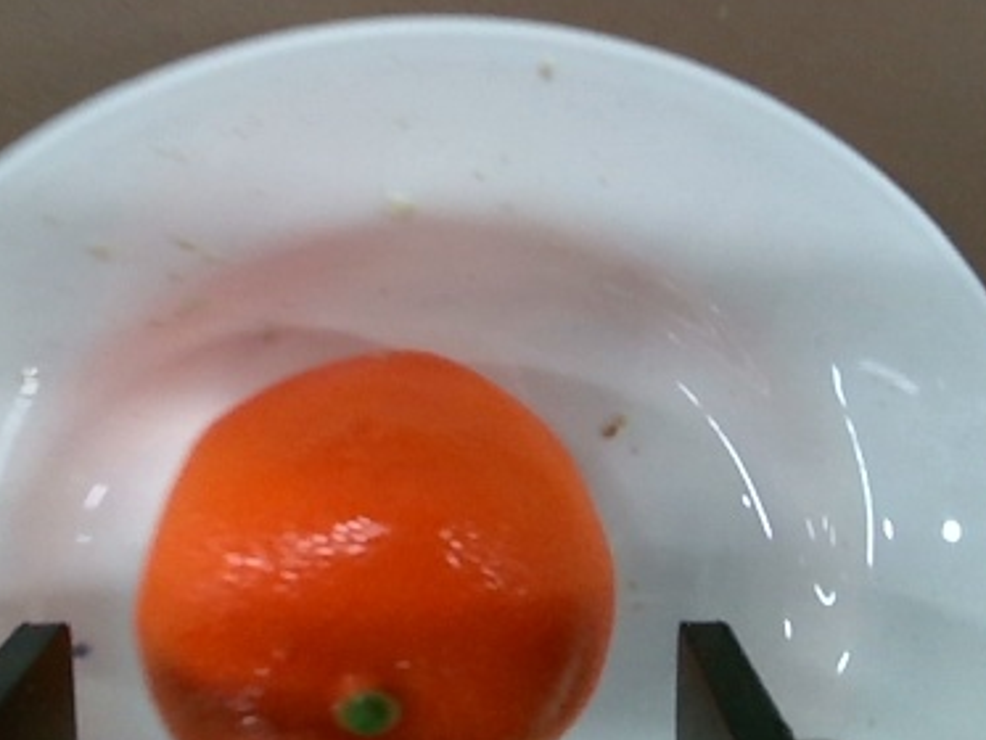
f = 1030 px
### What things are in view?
An orange fruit, a white dish, a brown surface and two dark gripper tips.

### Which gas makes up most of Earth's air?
Nitrogen

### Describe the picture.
A shiny orange citrus fruit with a green stem spot sits in a white dish on a brown surface, with dark gripper tips at the lower edges.

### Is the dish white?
Yes, it's white.

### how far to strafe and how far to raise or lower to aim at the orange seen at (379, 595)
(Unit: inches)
0.1 right, then 0.7 up

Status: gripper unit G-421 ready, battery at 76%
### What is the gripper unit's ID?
G-421

